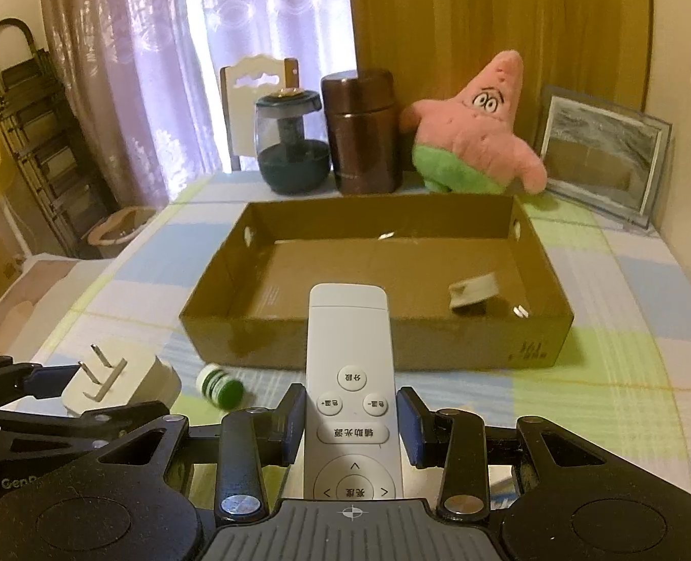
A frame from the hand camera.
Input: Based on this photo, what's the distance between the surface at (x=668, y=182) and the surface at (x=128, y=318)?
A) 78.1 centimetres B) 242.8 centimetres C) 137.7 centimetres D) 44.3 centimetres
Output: A) 78.1 centimetres
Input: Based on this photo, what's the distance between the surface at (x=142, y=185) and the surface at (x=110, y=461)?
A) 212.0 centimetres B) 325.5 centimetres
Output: A) 212.0 centimetres
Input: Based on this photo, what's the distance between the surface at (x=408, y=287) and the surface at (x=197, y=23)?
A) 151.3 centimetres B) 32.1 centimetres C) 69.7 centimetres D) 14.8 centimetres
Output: A) 151.3 centimetres
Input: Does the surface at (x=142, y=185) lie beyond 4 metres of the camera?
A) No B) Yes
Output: A) No
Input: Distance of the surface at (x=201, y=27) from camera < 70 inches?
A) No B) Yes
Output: B) Yes
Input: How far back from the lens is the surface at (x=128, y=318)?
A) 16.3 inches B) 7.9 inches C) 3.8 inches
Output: A) 16.3 inches
